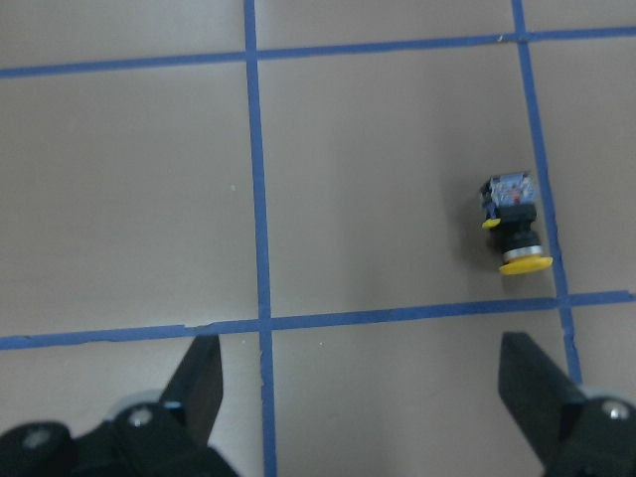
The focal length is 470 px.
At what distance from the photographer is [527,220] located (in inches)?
14.08

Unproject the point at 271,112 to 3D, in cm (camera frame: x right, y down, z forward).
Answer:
(-4.7, -10.7, 40.0)

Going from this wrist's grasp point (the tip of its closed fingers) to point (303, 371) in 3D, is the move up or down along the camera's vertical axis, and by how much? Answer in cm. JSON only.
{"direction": "down", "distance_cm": 6.6}

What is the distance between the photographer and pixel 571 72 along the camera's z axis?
409mm

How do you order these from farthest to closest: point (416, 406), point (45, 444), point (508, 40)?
point (508, 40) > point (416, 406) > point (45, 444)

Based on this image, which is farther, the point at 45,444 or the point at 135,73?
the point at 135,73

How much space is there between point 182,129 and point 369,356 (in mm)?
244

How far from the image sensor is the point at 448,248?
1.253ft

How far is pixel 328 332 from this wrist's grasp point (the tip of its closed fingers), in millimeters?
213

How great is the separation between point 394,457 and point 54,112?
1.305ft

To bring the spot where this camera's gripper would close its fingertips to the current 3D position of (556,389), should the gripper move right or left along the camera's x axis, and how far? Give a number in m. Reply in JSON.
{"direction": "right", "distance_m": 0.044}

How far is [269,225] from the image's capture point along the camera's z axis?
383mm

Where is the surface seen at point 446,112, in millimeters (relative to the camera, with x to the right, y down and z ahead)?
(104, -107, 402)

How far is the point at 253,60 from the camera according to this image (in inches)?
16.03

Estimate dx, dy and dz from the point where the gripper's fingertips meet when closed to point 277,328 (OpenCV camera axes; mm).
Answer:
(-50, 34, 209)

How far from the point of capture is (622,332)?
371 mm

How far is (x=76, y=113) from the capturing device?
0.397 m

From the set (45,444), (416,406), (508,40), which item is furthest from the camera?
(508,40)

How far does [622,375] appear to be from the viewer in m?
0.365

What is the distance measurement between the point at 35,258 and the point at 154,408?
334mm

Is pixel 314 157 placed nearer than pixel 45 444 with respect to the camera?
No

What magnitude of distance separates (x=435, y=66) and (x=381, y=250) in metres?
0.172

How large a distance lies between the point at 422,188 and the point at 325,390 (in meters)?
0.182

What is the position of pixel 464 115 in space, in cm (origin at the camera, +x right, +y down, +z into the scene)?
(12.0, -10.5, 40.2)

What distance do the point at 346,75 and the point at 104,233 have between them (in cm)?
24.4

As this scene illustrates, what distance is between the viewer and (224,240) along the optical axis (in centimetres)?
38.0
